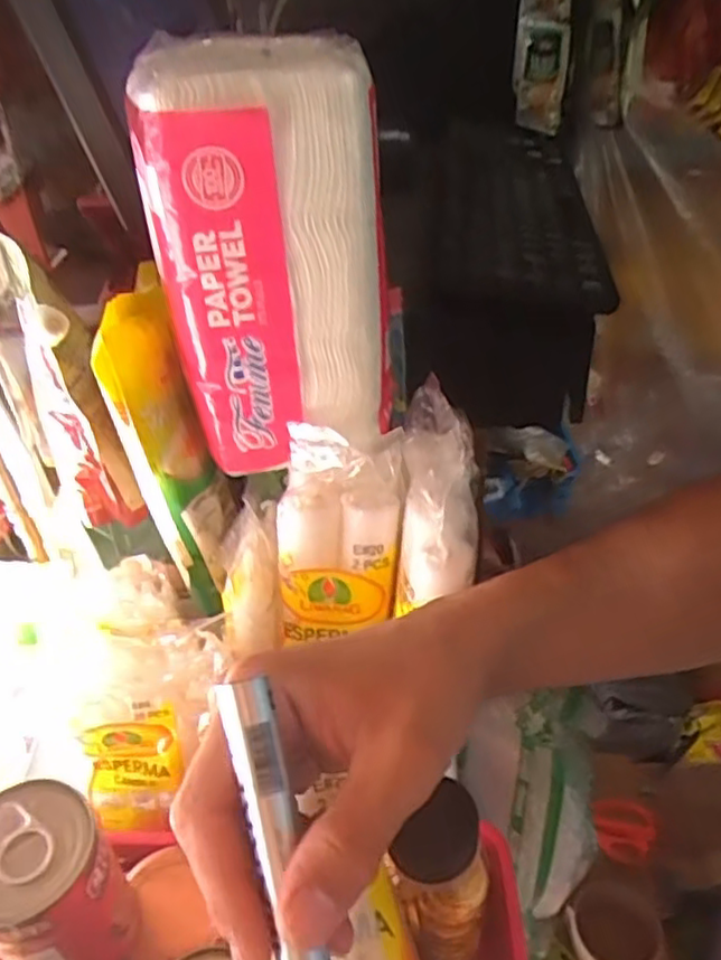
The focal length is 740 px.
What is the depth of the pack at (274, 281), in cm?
37.7
